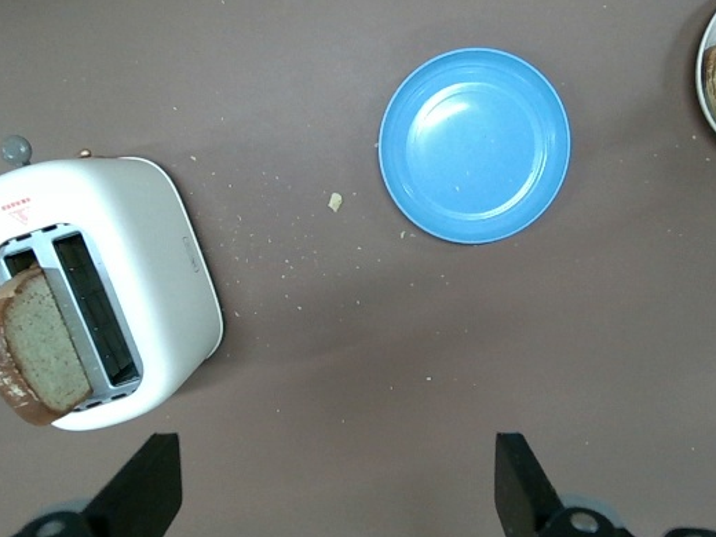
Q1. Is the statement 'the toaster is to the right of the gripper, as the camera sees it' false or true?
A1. False.

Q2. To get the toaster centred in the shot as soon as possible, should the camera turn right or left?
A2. Left.

